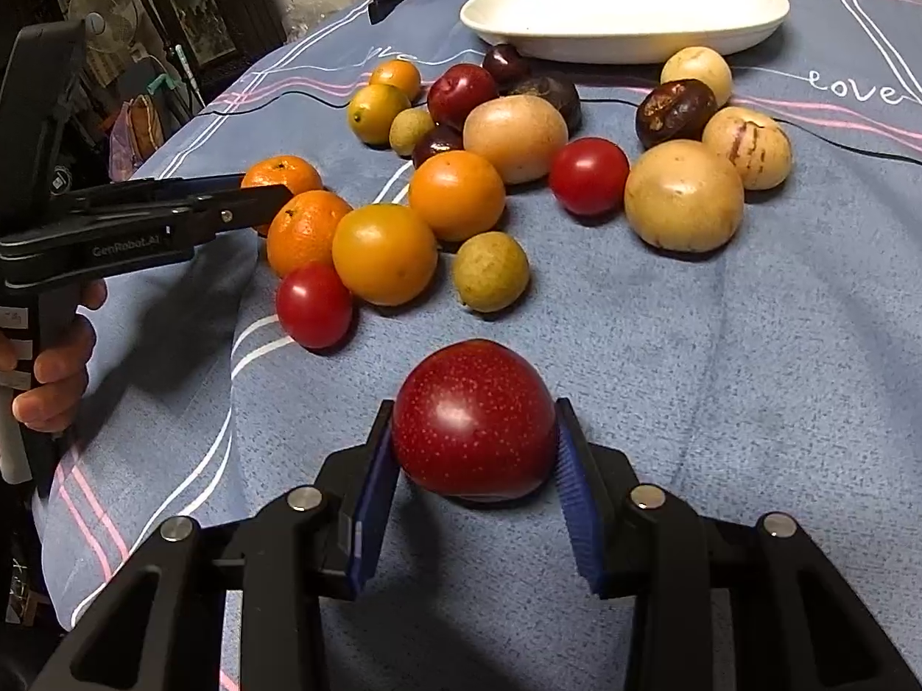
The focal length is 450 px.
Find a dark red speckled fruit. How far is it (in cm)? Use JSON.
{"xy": [474, 439], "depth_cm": 9.4}
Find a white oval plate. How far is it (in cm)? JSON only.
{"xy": [624, 9], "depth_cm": 31.2}
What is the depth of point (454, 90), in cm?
21.9
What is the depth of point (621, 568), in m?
0.061
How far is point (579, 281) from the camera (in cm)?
15.8
